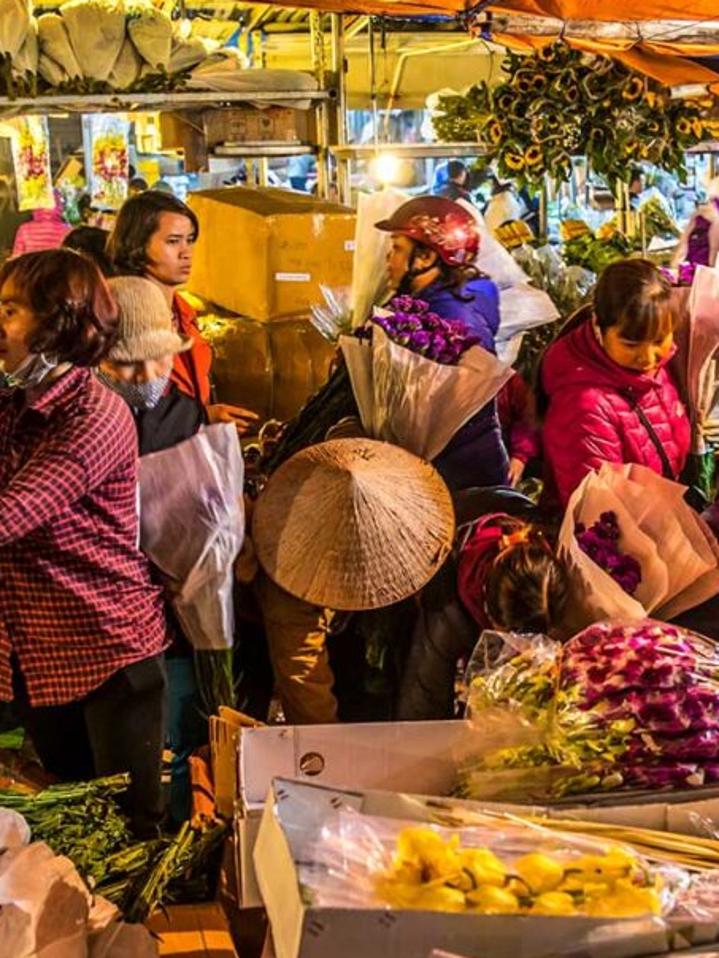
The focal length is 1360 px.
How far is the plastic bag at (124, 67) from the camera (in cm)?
612.1
